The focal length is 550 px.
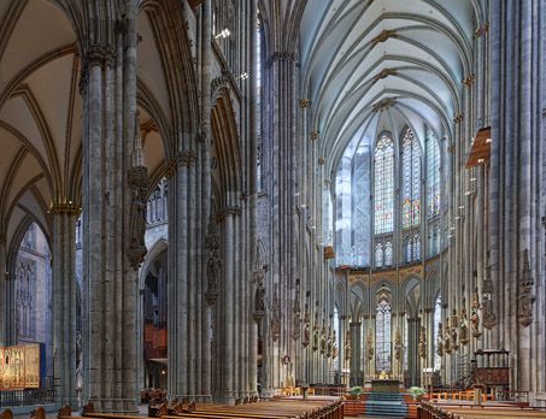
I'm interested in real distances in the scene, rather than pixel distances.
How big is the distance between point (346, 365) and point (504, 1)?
33343mm

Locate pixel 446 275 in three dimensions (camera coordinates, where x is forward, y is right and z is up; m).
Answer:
(39.60, 12.78, -4.84)

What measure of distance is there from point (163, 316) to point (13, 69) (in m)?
20.3

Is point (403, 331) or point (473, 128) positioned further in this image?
point (403, 331)

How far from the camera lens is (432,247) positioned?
43740mm

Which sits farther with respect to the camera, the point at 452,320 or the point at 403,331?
the point at 403,331

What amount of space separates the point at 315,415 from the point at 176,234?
7326 mm

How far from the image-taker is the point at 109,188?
37.5ft

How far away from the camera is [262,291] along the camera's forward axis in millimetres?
20994

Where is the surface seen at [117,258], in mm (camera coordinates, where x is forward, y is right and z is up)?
(11331, -3072, -996)

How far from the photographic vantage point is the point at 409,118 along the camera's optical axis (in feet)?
156

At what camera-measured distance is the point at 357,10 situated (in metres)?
35.6

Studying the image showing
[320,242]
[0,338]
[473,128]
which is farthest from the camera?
[320,242]

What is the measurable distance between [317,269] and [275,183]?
43.7ft

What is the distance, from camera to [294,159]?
30438 mm

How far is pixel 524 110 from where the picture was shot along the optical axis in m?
19.8

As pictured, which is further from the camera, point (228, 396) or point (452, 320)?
point (452, 320)

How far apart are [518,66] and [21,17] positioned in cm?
1680

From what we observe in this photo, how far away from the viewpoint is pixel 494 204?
21.1 m

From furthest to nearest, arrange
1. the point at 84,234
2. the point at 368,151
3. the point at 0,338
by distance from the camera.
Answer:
the point at 368,151
the point at 0,338
the point at 84,234

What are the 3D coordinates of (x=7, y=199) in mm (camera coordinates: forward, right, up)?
(25255, -11499, 396)

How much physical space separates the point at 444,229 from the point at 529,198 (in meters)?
22.7

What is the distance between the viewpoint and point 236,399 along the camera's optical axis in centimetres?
1745
